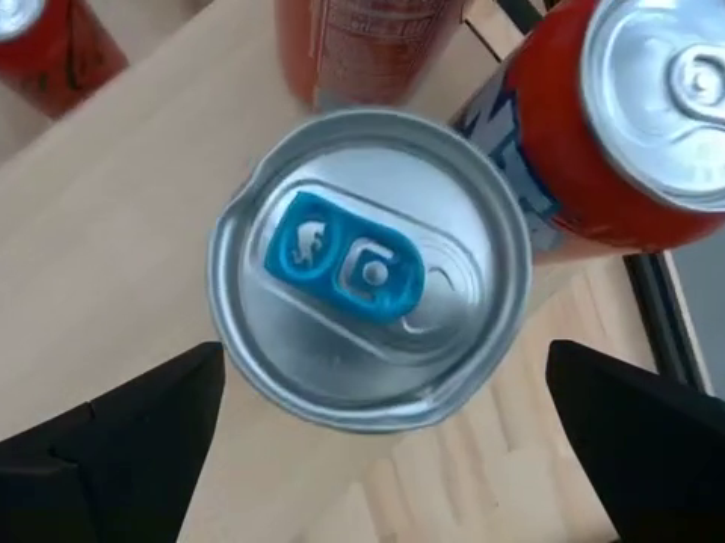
**Question:** Would the red can at 41,44 need a longer hook than the silver can at 370,248 to pull it in to the camera?
Options: no | yes
**Answer:** yes

**Question:** If the silver can at 370,248 and the red can at 41,44 exchange spots in this image, where does the red can at 41,44 sit relative to the silver can at 370,248, right or left?
Options: right | left
**Answer:** right

**Question:** The arm must reach the red can at 41,44, starting from the silver can at 370,248; which direction across the image is that, left or right?
Options: left | right
**Answer:** left

**Question:** Rotate this image 180 degrees: would the silver can at 370,248 then appear higher than the red can at 41,44?
Options: no | yes
**Answer:** yes

**Question:** Compared with the silver can at 370,248, does the red can at 41,44 need the focus ring turned more toward minimum focus?
Options: yes | no
**Answer:** no

